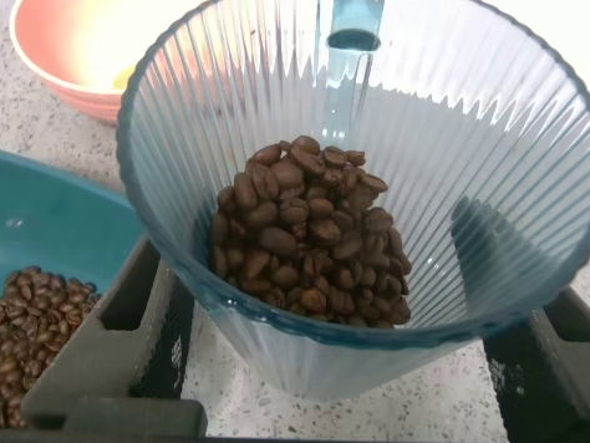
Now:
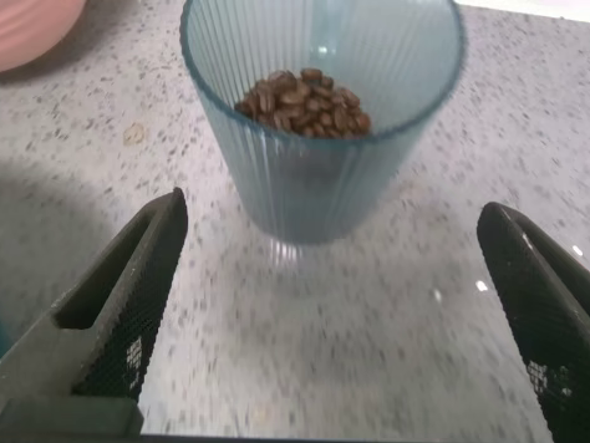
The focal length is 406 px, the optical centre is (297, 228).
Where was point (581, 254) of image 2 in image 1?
hidden
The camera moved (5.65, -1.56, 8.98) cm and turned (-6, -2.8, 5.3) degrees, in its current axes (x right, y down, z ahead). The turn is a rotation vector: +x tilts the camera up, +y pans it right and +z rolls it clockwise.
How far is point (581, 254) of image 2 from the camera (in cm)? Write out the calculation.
Same point in image 1: hidden, so can't triangulate
Depth ≈ 21.4 cm
